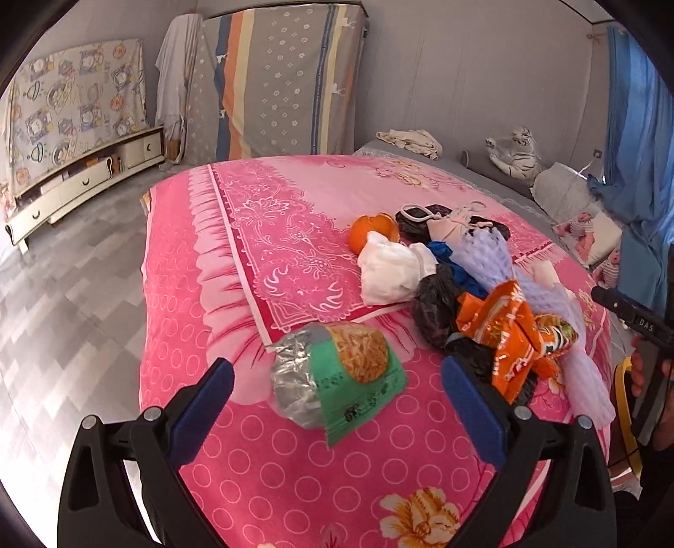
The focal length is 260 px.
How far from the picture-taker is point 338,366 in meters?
0.102

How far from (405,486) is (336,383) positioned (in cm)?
7.5

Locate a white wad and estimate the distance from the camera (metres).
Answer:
(392, 270), 0.200 metres

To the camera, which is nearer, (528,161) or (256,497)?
(256,497)

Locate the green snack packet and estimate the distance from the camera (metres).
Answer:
(341, 375), 0.102 metres

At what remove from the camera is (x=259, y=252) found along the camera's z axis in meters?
0.239

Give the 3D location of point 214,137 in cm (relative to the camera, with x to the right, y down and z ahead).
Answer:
(-113.9, -136.0, 189.7)

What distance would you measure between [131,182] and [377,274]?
265.6cm

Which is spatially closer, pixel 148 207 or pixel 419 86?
pixel 148 207

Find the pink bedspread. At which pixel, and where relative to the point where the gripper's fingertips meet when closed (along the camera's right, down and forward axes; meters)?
[295, 476], offset (-0.022, 0.063, -0.025)

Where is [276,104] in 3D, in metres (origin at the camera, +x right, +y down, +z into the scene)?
(-0.491, -1.441, 1.649)

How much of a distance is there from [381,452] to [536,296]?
18.1 cm

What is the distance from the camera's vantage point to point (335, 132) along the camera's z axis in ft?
5.640

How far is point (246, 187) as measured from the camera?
0.363 meters

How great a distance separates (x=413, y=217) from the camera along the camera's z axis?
29.2 centimetres

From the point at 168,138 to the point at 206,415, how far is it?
118.57 inches

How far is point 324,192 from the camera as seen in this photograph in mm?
385

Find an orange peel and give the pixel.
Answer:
(373,225)

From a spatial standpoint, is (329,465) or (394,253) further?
(394,253)

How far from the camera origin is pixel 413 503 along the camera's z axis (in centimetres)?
9.5

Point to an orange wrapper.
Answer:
(510, 333)

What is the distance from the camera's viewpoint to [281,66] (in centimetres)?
144.1
